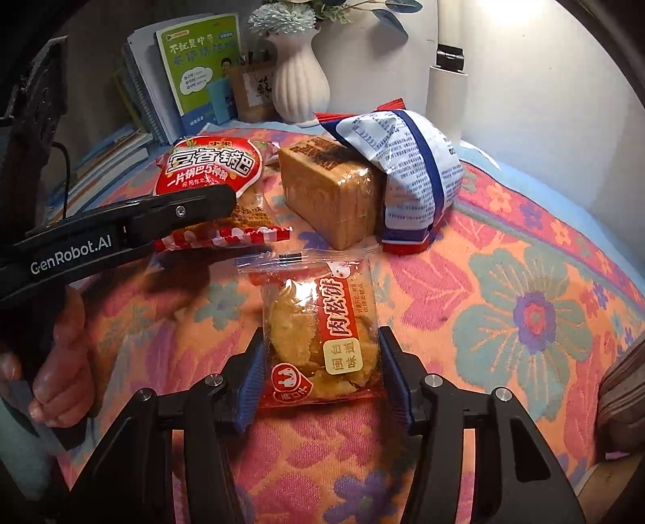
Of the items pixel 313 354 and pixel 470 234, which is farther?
pixel 470 234

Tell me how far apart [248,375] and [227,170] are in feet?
0.40

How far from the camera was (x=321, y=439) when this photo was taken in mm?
95

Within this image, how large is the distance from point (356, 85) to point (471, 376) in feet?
1.38

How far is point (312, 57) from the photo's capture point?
27.5 cm

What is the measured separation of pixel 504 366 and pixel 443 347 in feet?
0.14

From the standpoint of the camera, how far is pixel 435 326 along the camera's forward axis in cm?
12.5

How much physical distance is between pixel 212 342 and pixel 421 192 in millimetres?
149

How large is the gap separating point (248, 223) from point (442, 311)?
12.7 cm

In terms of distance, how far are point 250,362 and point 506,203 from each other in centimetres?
22.7

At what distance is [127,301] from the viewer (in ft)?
0.50

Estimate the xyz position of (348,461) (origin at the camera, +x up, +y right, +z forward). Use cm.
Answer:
(-8.7, 1.3, 8.7)

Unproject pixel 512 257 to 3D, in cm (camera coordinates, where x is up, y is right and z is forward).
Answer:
(0.8, 14.4, 14.4)

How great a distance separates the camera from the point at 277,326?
4.11 inches

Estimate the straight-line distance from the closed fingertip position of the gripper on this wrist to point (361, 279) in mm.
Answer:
39

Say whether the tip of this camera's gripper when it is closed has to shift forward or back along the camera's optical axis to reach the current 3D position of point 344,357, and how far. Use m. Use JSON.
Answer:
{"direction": "back", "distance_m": 0.032}

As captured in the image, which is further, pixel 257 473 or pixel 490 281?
pixel 490 281

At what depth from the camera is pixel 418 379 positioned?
0.243 feet

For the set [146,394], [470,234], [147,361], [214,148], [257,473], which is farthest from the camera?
[470,234]

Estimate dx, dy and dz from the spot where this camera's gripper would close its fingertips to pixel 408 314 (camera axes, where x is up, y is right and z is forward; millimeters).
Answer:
(11, 49, 3)

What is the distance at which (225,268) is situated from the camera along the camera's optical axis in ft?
0.54

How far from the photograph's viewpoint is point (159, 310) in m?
0.15

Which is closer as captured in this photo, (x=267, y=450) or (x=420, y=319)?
(x=267, y=450)

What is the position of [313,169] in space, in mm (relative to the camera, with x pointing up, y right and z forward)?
(58, -4, 137)

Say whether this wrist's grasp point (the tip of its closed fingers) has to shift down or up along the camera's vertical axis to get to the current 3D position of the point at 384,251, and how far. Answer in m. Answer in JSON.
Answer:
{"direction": "up", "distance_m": 0.048}

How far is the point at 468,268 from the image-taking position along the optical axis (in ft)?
0.48

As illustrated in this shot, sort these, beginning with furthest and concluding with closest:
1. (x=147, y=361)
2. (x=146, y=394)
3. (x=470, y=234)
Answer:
1. (x=470, y=234)
2. (x=147, y=361)
3. (x=146, y=394)
